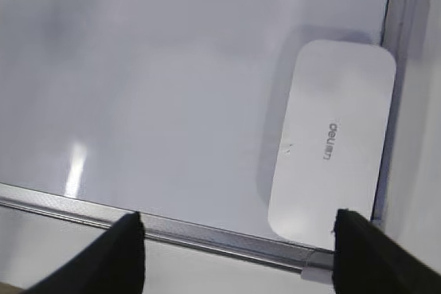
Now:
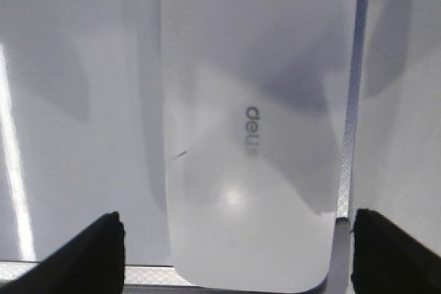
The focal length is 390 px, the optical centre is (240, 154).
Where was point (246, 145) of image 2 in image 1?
[327, 144]
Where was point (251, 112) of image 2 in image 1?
[332, 126]
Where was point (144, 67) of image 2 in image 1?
[269, 107]
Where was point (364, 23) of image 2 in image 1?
[402, 102]
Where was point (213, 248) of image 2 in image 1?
[295, 208]
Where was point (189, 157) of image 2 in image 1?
[293, 147]
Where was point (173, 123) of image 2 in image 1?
[288, 127]
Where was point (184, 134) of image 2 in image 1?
[293, 133]
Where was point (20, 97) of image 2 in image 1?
[195, 115]
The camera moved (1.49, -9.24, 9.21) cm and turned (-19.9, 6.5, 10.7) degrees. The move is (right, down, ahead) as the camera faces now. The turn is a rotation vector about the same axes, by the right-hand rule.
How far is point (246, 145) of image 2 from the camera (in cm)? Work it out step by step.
In image 1: (327, 144)
Lens distortion: small
Corrected for the turn = (327, 144) rotated by (19.9, -6.5, -10.7) degrees = (270, -10)
Disparity in y = -10 - 145 = -155 px
Pixels from centre = -10 - 154 = -164 px
Depth = (focal length · move down - pixels from centre · move ahead) / disparity = (390 · (-9.24) - (-164) · 9.21) / (-155) = (-3603.6 - (-1510.44)) / (-155) = -2093.16 / (-155) = 13.5 cm
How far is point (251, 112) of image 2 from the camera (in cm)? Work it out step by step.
In image 1: (332, 126)
Lens distortion: small
Corrected for the turn = (332, 126) rotated by (19.9, -6.5, -10.7) degrees = (272, -31)
Disparity in y = -31 - 112 = -143 px
Pixels from centre = -31 - 154 = -185 px
Depth = (focal length · move down - pixels from centre · move ahead) / disparity = (390 · (-9.24) - (-185) · 9.21) / (-143) = (-3603.6 - (-1703.85)) / (-143) = -1899.75 / (-143) = 13.3 cm
